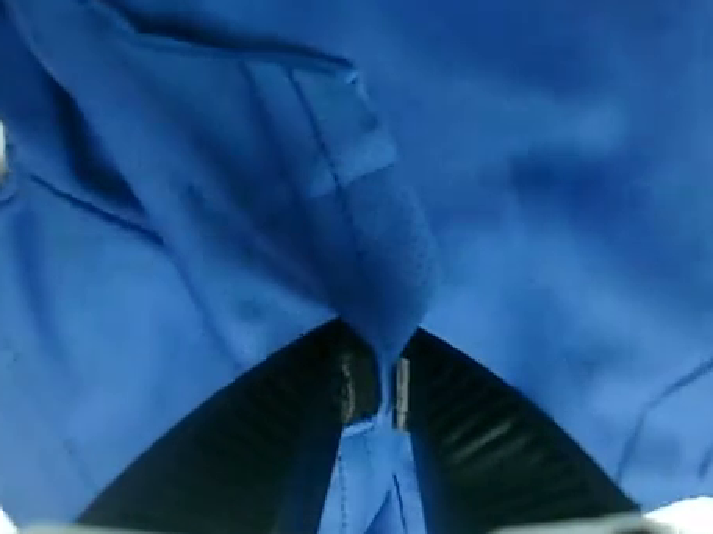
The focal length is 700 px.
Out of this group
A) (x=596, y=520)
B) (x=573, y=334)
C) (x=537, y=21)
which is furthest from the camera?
(x=573, y=334)

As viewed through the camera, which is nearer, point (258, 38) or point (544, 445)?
point (544, 445)

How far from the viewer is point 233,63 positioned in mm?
120

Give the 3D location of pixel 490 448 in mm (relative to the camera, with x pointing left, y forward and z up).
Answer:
(-19, 98, -25)

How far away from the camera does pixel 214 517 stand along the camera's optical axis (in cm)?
8.6

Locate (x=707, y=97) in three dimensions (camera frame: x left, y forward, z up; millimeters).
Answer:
(-61, 117, 29)

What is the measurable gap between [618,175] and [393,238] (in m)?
0.043

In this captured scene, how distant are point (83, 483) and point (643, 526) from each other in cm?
12.1

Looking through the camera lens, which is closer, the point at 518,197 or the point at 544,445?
the point at 544,445

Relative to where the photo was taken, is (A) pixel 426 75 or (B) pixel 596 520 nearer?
(B) pixel 596 520

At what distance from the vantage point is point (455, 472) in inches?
3.73

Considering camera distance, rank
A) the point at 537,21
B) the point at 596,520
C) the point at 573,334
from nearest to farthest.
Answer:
1. the point at 596,520
2. the point at 537,21
3. the point at 573,334

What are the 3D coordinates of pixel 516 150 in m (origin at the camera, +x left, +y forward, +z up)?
(-0.029, 0.124, 0.021)

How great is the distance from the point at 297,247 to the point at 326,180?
14 mm

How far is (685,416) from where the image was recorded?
0.139 meters

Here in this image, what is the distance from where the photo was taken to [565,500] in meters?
0.087

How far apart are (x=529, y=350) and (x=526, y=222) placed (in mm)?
26

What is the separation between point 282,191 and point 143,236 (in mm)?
28

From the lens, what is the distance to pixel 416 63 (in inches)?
4.67

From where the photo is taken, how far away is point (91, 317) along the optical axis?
141 mm

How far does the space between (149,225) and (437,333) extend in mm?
57

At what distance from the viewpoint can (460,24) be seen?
4.53 inches

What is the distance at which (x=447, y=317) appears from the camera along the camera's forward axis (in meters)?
0.135
